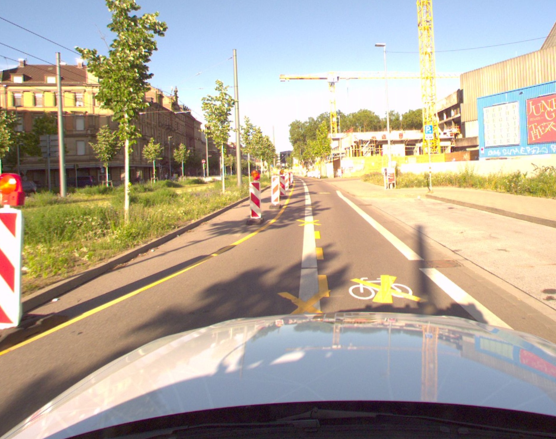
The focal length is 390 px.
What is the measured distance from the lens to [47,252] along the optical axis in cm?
776

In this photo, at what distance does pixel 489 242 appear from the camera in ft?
22.7

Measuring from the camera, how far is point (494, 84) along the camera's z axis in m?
57.2

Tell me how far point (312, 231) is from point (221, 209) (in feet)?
19.5

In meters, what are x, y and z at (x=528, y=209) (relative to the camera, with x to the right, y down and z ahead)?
(6.65, -0.21, 9.36)

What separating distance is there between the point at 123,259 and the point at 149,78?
5.31 metres

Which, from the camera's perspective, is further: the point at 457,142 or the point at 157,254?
the point at 457,142

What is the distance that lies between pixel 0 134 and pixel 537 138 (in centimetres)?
4038

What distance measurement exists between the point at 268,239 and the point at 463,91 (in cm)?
6847

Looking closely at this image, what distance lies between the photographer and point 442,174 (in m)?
21.9

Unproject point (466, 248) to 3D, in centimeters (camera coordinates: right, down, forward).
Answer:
(345, 55, 671)

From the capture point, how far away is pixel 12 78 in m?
64.9

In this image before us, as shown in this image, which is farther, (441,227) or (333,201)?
(333,201)

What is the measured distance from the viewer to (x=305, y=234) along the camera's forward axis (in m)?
9.13

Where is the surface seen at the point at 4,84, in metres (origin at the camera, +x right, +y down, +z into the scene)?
(-40.93, -20.74, 63.91)

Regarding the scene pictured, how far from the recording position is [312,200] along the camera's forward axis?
721 inches

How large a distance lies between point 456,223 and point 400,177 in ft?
52.6

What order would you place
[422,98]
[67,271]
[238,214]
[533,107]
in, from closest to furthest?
1. [67,271]
2. [238,214]
3. [533,107]
4. [422,98]

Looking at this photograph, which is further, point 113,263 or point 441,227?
point 441,227

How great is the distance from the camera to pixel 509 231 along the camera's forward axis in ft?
25.1

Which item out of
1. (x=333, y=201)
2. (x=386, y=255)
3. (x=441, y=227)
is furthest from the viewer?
(x=333, y=201)

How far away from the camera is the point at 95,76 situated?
10763 millimetres

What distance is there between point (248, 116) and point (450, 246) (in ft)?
90.8
